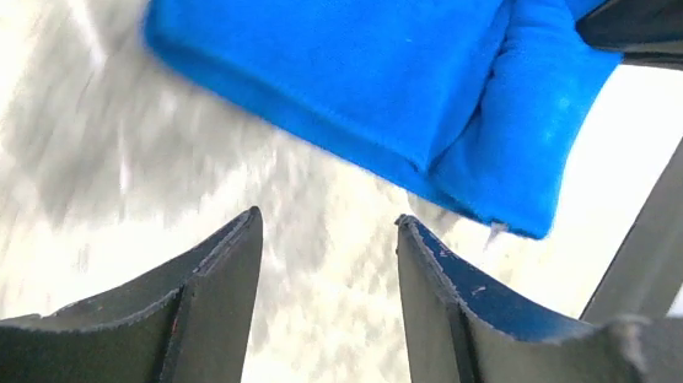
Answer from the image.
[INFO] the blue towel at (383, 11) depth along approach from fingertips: 11 cm
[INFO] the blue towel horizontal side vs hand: right
